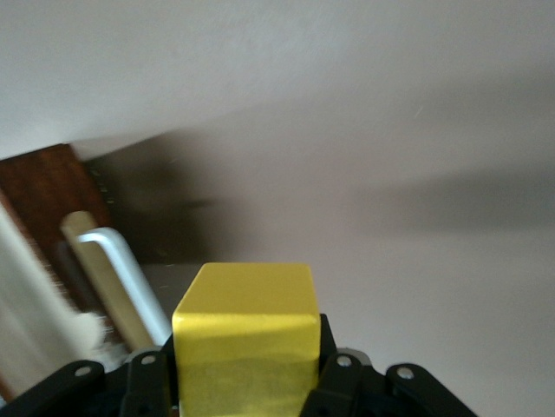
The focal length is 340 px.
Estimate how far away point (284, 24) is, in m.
0.299
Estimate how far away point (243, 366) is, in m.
0.117
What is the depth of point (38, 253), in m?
0.267
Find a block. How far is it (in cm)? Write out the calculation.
Position in the image: (245, 321)
Edge pixels: (174, 340), (319, 340)
Apparent size = 319 - 174 = 145 px
Actual size ≈ 5.0 cm
Distance from the camera = focal length · actual size / apparent size = 340 · 5.0 / 145 = 11.7 cm
